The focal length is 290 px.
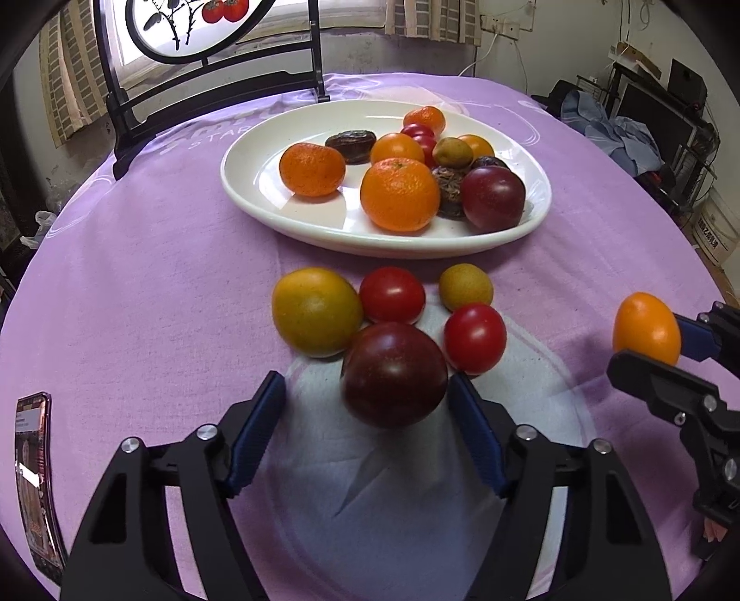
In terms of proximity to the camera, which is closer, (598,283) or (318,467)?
(318,467)

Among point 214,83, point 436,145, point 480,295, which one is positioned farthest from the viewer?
point 214,83

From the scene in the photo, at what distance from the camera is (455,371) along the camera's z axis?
0.116 metres

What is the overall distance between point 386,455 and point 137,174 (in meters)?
0.412

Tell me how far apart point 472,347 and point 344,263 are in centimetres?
8.3

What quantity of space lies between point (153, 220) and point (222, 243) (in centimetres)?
9.9

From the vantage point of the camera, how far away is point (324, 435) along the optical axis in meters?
0.107

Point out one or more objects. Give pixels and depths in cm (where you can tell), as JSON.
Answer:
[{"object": "dark plum", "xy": [393, 375], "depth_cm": 8.9}, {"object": "purple cloth", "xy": [139, 287], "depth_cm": 15.1}, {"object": "phone", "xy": [35, 481]}]

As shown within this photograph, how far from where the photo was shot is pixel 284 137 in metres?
0.230

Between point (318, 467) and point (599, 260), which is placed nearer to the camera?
point (318, 467)

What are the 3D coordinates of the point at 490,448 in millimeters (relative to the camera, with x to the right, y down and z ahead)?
(37, 42, 70)

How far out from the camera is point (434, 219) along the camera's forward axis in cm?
17.0

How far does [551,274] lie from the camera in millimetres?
154

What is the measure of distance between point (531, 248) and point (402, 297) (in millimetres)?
114

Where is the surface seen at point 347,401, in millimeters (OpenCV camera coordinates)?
(-6, 34, 94)

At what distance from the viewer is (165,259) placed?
0.164 metres

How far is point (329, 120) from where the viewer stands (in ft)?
0.821

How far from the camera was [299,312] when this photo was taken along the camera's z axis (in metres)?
0.108
